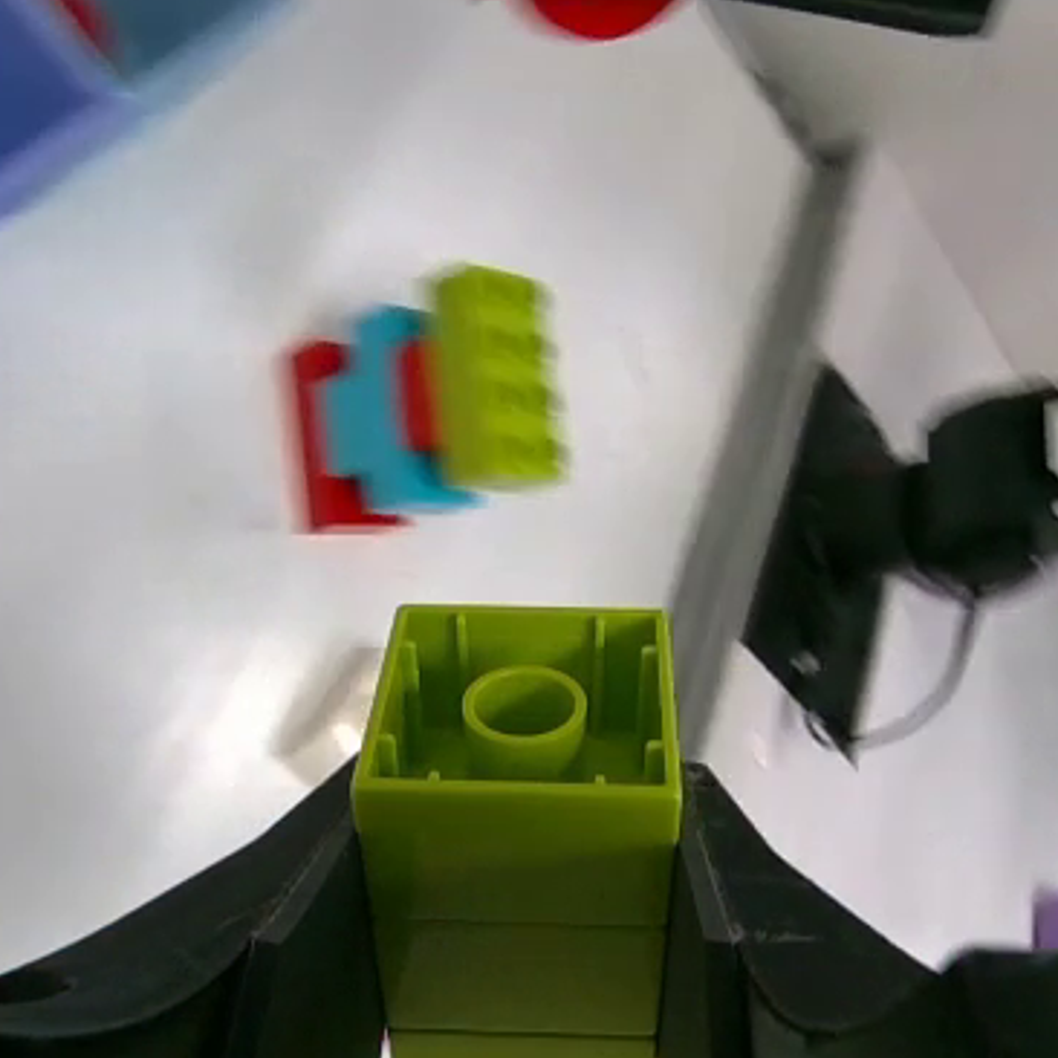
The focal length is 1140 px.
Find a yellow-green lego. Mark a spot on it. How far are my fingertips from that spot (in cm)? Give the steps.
Where the fingertips would meet: pixel (511, 785), depth ≈ 14.9 cm
Yellow-green lego: pixel (489, 357), depth ≈ 33.0 cm
Ahead = object depth - fingertip depth = 33.0 - 14.9 = 18.1 cm
Right of the fingertips ≈ -1.4 cm
Down from the fingertips ≈ -10.4 cm
Total distance = sqrt(ahead^2 + right^2 + down^2) = sqrt(18.1^2 + (-1.4)^2 + (-10.4)^2) = 20.9 cm
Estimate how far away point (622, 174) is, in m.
0.546
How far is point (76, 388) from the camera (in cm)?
33.6
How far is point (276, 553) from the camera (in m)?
0.382
